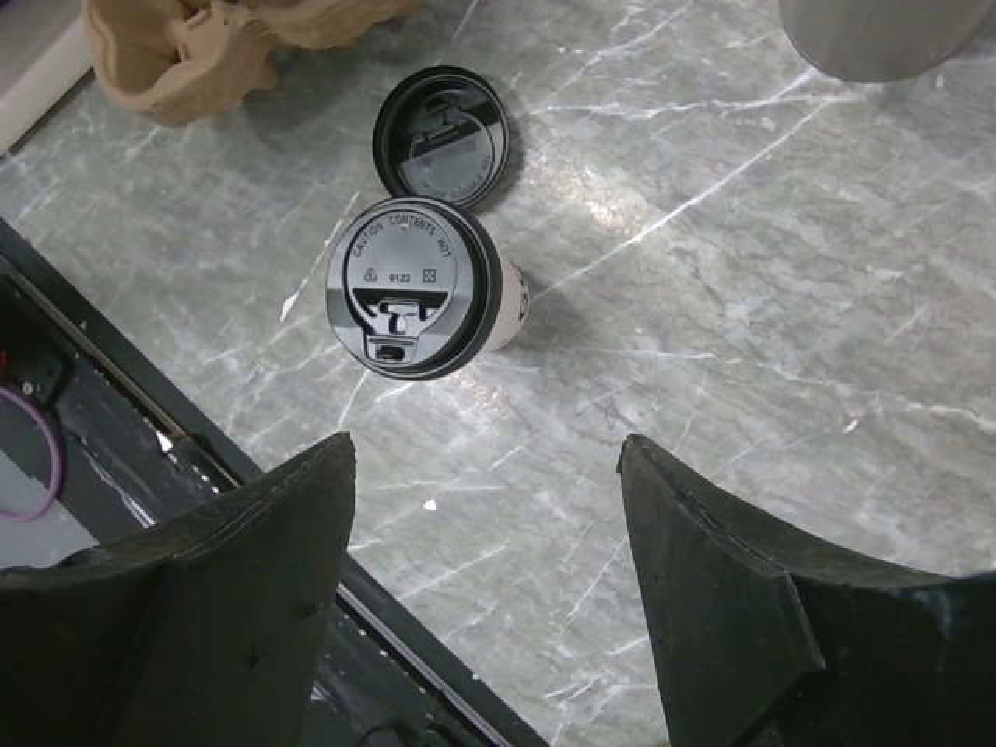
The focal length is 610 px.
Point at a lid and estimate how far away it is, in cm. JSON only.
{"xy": [441, 133], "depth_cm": 39.7}
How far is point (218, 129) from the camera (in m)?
0.459
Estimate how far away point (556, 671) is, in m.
0.397
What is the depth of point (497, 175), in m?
0.382
